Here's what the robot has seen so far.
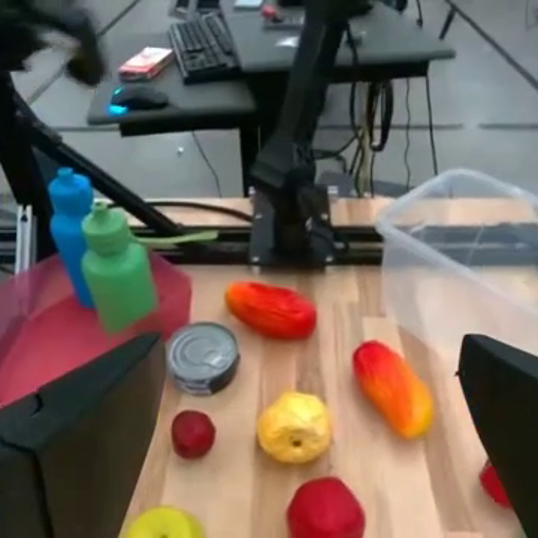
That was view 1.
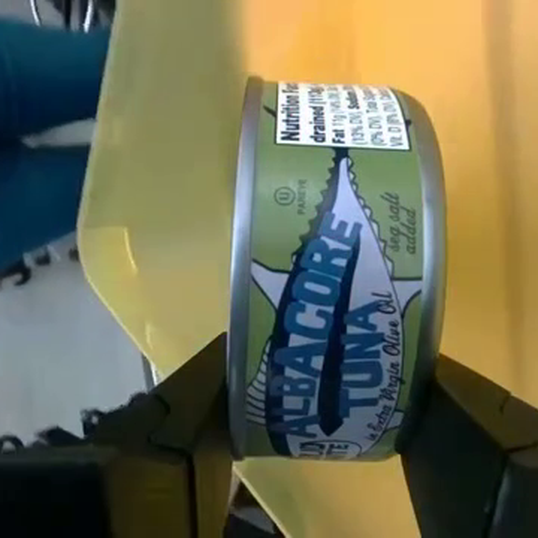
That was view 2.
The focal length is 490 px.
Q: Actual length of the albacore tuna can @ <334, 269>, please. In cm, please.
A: 6.8cm
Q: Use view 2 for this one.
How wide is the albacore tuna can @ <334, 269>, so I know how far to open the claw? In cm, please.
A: 3.3cm
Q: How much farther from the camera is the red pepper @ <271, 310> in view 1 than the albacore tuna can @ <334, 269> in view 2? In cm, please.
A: 52.6cm
